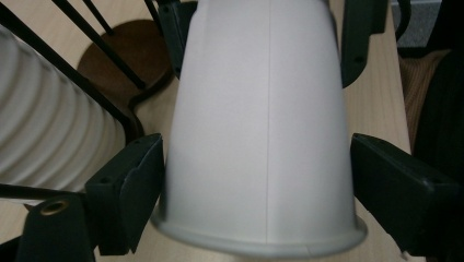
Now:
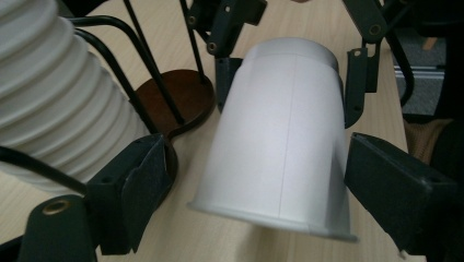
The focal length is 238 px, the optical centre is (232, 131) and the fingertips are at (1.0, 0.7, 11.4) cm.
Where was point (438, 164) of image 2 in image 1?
[433, 101]
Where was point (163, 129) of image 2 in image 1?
[121, 97]
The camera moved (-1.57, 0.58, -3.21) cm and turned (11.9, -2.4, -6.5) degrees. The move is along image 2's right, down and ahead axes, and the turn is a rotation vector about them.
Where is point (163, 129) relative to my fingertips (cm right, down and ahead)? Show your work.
In image 1: (121, 97)
Lens distortion: small
With the camera's turn undone = (121, 97) rotated by (-11.9, 2.4, 6.5) degrees = (136, 135)
Shift in x = 136 - 163 = -27 px
Pixels from centre = 136 - 232 = -96 px
Depth = (focal length * move right - pixels from centre * move ahead) / shift = (238 * (-1.57) - (-96) * (-3.21)) / (-27) = (-373.66 - 308.16) / (-27) = -681.82 / (-27) = 25.3 cm
Right of the camera = (x - centre x) * depth / focal length = (163 - 232) * 25.3 / 238 = -7.3 cm
Down from the camera = (y - centre y) * depth / focal length = (129 - 131) * 25.3 / 238 = -0.2 cm
Offset = (right, down, depth) - fingertips = (-7.3, -0.2, 25.3) - (1.0, 0.7, 11.4) = (-8.3, -0.9, 13.9) cm
Between the fingers? no
